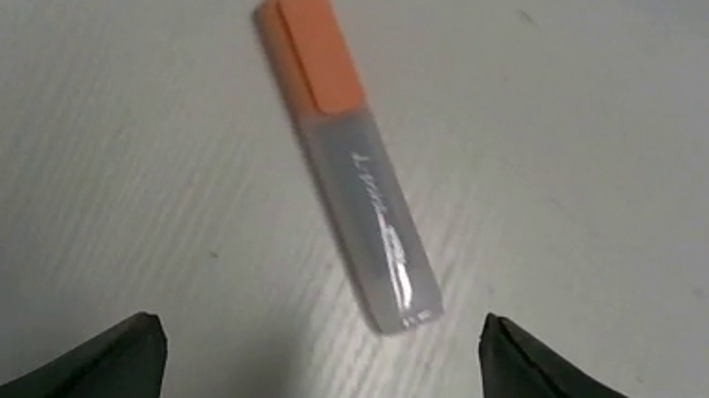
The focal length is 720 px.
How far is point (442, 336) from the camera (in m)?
0.24
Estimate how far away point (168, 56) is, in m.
0.23
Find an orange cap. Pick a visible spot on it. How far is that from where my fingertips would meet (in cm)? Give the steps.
Where the fingertips would meet: at (319, 334), depth ≈ 14.9 cm
Orange cap: at (299, 23), depth ≈ 22.9 cm
Ahead = object depth - fingertip depth = 22.9 - 14.9 = 8.0 cm
Right of the fingertips ≈ -1.0 cm
Down from the fingertips ≈ -9.0 cm
Straight-line distance = sqrt(ahead^2 + right^2 + down^2) = sqrt(8.0^2 + (-1.0)^2 + (-9.0)^2) = 12.1 cm
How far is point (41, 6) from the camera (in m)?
0.23
